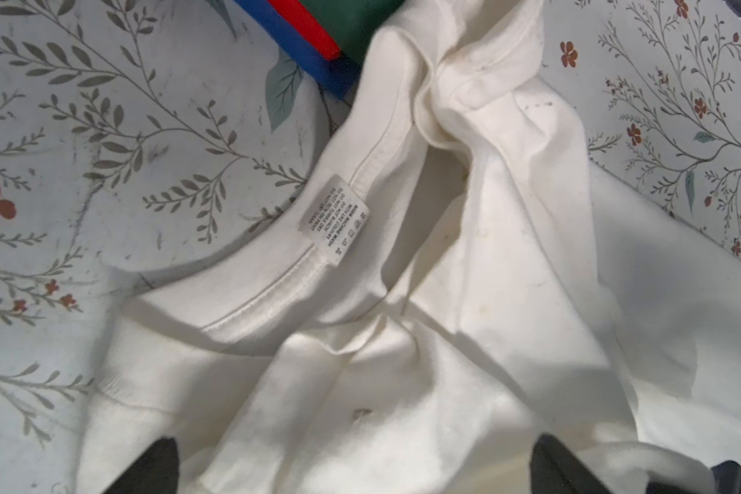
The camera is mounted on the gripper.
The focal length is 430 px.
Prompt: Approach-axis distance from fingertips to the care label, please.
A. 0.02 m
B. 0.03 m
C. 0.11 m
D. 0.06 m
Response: C.

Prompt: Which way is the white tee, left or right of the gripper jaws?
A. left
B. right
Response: B.

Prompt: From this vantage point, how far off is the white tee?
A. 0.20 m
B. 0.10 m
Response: A.

